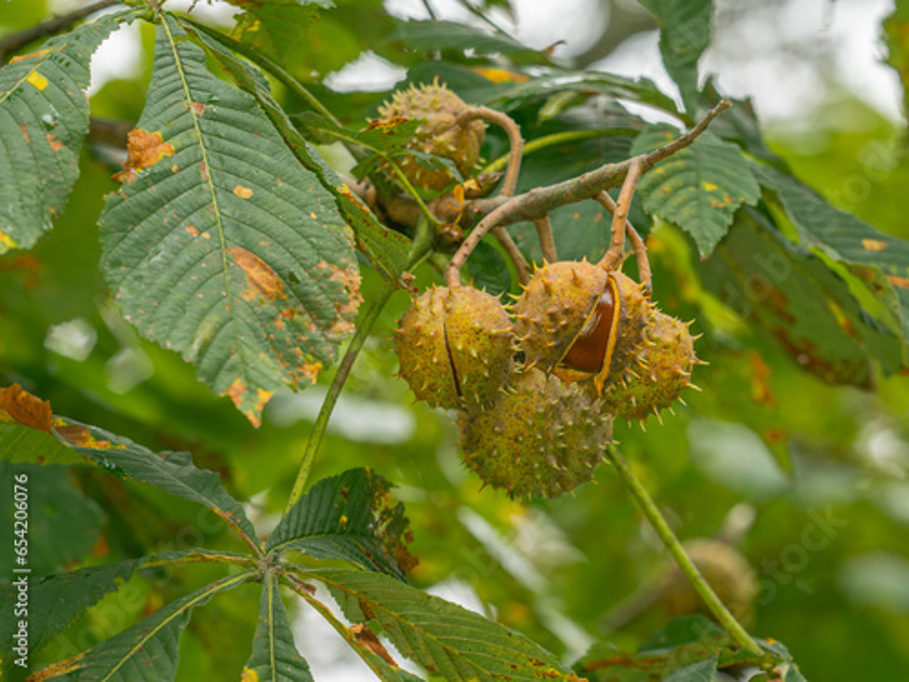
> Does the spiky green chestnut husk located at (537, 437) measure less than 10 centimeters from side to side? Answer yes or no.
yes
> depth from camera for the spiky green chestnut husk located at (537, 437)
0.484 meters
